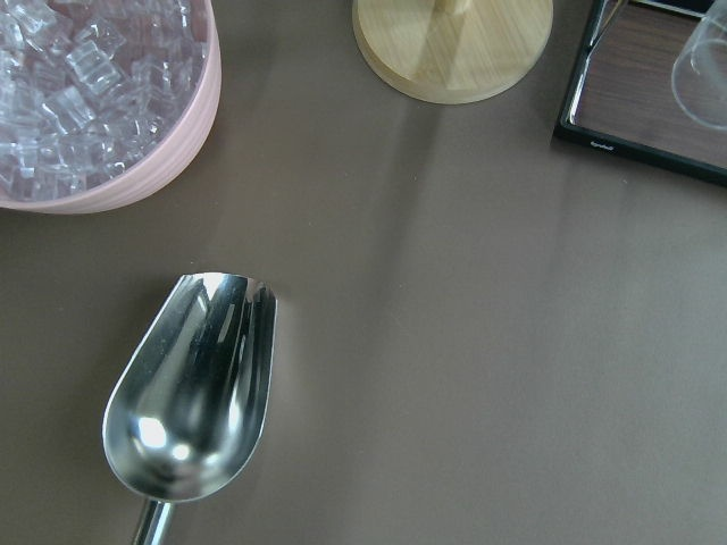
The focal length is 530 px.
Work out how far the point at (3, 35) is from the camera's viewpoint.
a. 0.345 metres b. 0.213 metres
a
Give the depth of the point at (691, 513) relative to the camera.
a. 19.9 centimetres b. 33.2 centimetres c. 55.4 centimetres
b
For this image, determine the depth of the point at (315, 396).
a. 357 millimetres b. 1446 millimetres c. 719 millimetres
a
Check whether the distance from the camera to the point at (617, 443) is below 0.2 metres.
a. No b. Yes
a
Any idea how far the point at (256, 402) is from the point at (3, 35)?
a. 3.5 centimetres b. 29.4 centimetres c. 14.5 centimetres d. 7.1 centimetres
b
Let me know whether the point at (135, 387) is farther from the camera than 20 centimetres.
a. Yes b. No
a
